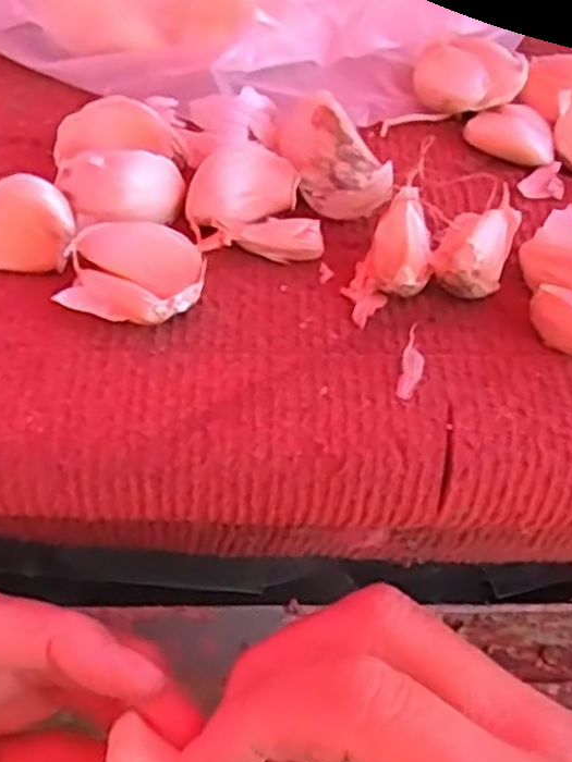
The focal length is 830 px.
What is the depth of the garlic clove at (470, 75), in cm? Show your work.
Opposite edges: (411, 75), (527, 75)
True span ≈ 3.7 cm
Span in pixels = 527 - 411 = 116 px
Distance = focal length × true span / span in pixels = 830 × 3.7 / 116 = 26.5 cm
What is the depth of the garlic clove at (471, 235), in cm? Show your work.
Opposite edges: (504, 184), (466, 299)
True span ≈ 3.1 cm
Span in pixels = √((504 - 466)² + (299 - 184)²) = 121 px
Distance = focal length × true span / span in pixels = 830 × 3.1 / 121 = 21.3 cm
